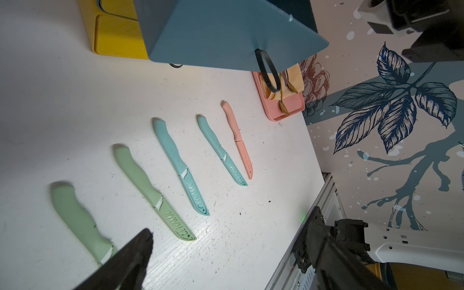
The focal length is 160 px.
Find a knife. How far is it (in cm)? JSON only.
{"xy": [210, 135], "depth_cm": 31.2}
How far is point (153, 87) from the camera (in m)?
0.26
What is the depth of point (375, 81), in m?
0.54
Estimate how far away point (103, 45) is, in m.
0.21
